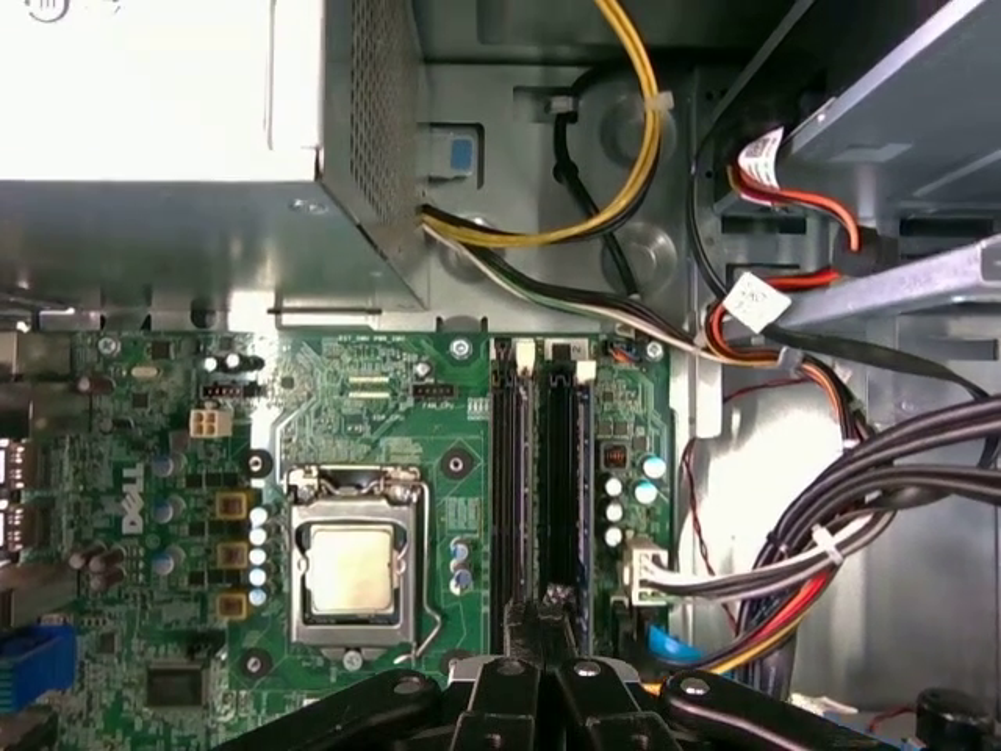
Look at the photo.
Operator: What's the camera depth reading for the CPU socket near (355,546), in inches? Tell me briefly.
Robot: The CPU socket near (355,546) sits about 8.9 in away.
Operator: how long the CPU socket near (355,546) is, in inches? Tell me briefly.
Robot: Estimated 2.6 in.
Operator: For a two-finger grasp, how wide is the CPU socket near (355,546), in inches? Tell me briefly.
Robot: I'd put it at 1.8 in.
